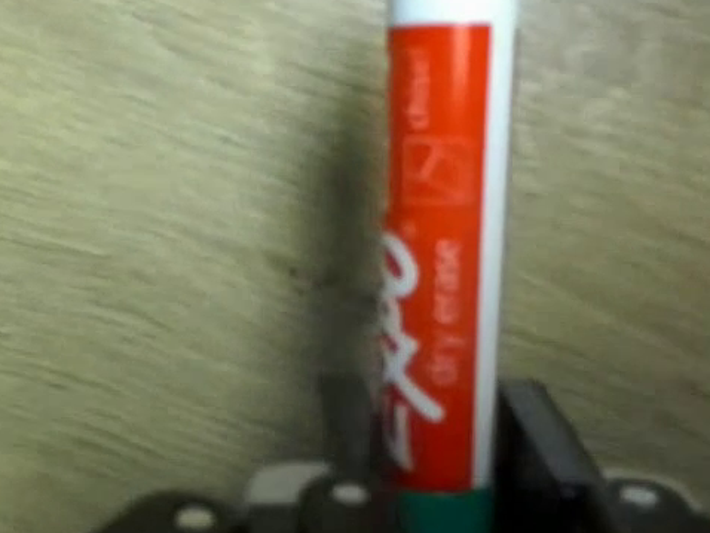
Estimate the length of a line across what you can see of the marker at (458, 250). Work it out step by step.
Real size ≈ 1.7 cm
Edges: (378, 247), (503, 253)
Size in pixels = √((503 − 378)² + (253 − 247)²) = 125 px
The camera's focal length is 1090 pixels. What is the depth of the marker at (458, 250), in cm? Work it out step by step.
Distance from the camera = focal length × real size / size in pixels = 1090 × 1.7 / 125 = 14.8 cm
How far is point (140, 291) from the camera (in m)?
0.24
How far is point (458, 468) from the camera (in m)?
0.15
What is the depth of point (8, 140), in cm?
23.8
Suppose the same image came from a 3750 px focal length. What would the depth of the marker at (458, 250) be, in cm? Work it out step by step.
Distance from the camera = focal length × real size / size in pixels = 3750 × 1.7 / 125 = 51.0 cm
